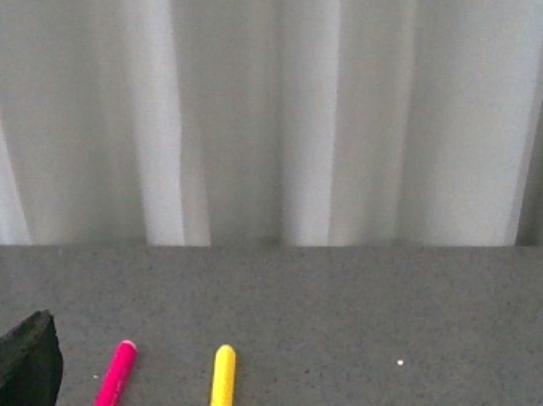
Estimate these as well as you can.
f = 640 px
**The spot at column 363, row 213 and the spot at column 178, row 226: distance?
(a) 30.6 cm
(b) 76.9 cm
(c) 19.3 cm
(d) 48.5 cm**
c

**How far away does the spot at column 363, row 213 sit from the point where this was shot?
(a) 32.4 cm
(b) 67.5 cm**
b

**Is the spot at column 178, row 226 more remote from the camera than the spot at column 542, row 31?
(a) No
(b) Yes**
b

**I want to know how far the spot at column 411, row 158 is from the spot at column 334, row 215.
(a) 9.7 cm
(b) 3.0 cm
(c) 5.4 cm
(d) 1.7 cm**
a

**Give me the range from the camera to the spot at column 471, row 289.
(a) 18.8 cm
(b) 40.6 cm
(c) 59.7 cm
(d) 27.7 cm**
c

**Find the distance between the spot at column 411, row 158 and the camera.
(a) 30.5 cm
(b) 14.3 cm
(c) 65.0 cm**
c

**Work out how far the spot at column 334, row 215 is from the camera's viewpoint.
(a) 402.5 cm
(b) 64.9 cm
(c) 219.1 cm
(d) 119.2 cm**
b

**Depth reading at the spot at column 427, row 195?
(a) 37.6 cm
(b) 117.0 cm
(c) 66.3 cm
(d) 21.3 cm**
c

